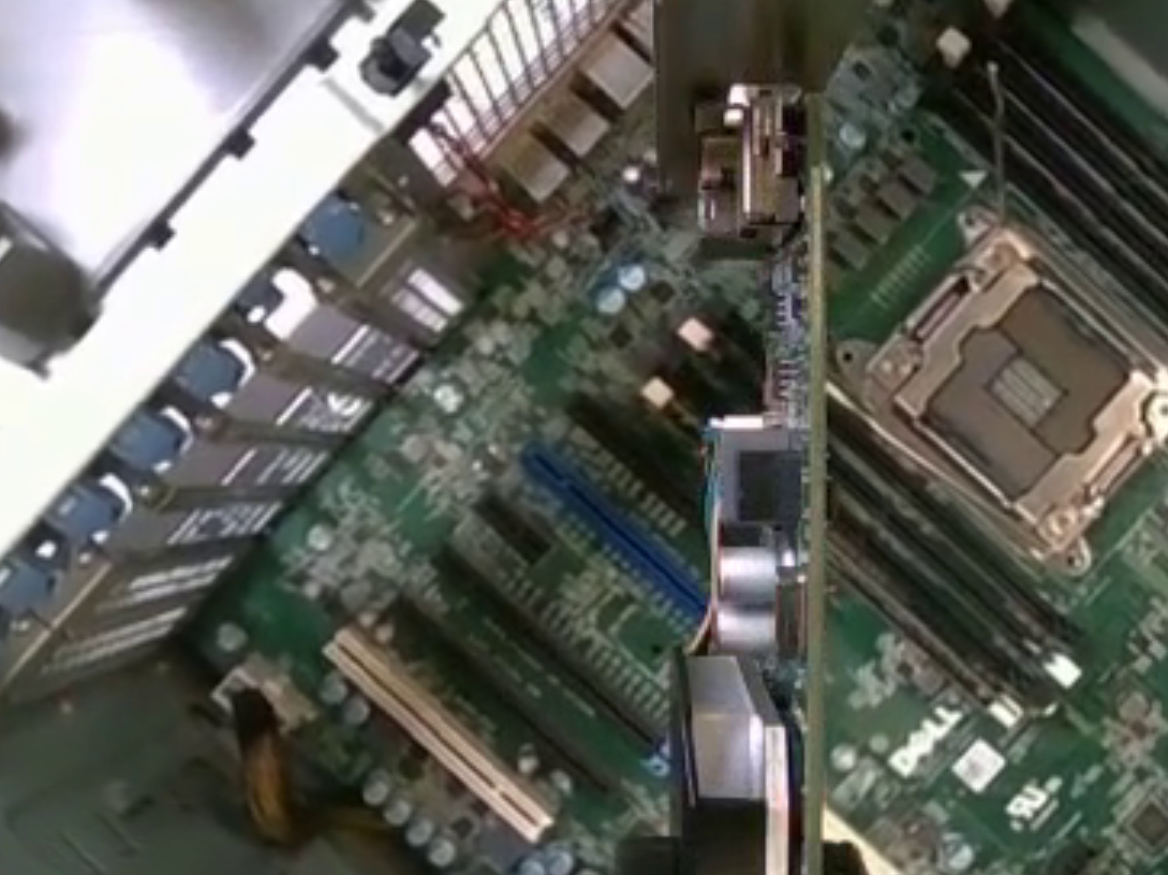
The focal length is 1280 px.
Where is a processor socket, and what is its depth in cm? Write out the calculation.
Position in the image: (1021, 381)
Opposite edges: (928, 299), (1126, 478)
Span in pixels = √((1126 - 928)² + (478 - 299)²) = 267 px
Actual span ≈ 8.1 cm
Depth = focal length × actual span / span in pixels = 1280 × 8.1 / 267 = 38.8 cm
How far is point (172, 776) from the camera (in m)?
0.34
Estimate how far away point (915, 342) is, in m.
0.39
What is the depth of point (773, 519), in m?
0.16
